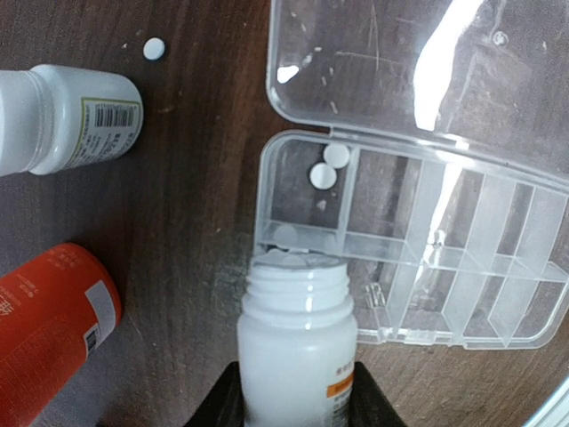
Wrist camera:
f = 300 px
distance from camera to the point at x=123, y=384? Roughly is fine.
It's about 15 cm away.
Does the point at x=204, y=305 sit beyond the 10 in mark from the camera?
No.
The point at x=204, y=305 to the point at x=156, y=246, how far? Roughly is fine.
Around 3 cm.
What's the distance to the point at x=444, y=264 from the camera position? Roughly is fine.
10 cm, roughly.
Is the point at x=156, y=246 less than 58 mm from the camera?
No.
